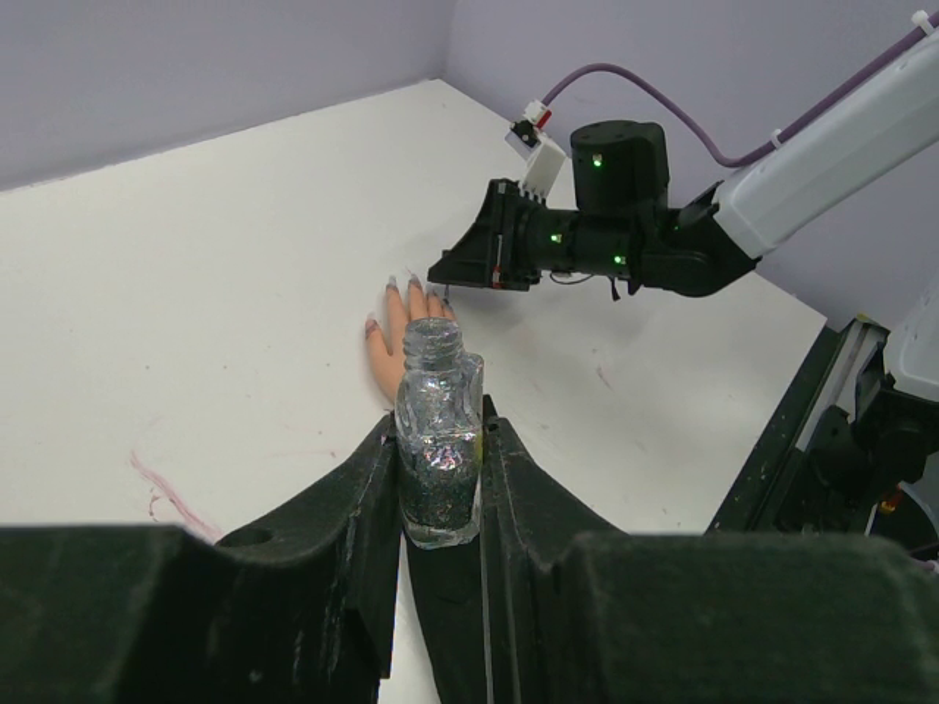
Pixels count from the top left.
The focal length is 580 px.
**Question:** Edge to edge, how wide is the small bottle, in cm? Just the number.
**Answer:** 1.8

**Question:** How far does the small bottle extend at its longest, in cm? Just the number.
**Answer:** 5.0

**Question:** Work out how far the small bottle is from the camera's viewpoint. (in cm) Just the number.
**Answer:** 12.0

